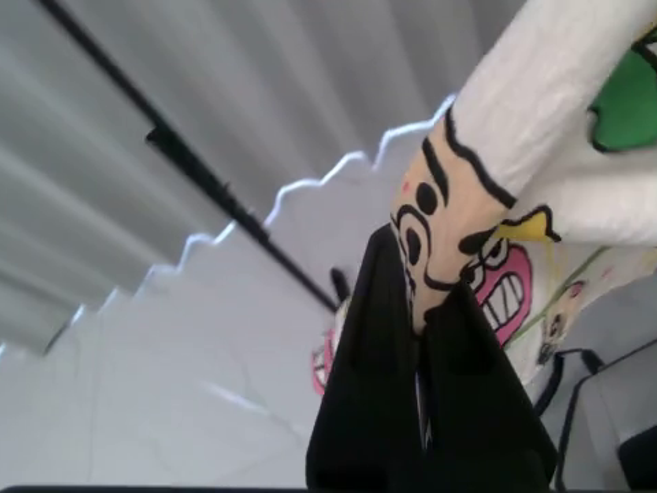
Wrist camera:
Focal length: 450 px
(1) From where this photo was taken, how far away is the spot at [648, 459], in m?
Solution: 0.59
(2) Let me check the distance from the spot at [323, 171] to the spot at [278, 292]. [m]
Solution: 0.45
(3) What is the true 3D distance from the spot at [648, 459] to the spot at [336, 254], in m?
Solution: 0.91
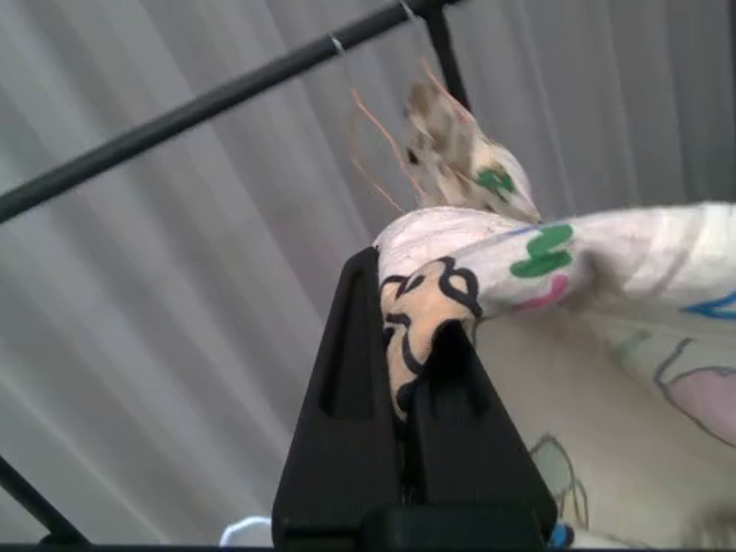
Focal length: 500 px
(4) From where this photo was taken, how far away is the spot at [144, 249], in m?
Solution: 1.09
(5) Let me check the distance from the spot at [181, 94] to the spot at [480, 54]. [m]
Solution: 0.74
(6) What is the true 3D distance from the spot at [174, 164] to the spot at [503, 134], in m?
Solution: 0.84
